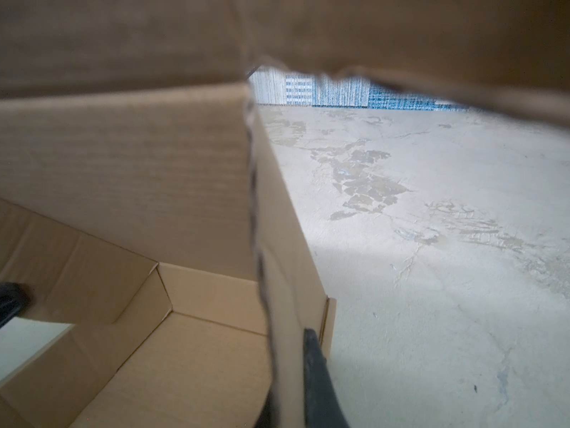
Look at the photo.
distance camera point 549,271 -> 21.3 centimeters
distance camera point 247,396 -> 18.1 centimeters
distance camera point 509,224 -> 25.8 centimeters
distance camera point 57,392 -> 16.5 centimeters
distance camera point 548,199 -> 27.8 centimeters
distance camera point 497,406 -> 15.3 centimeters
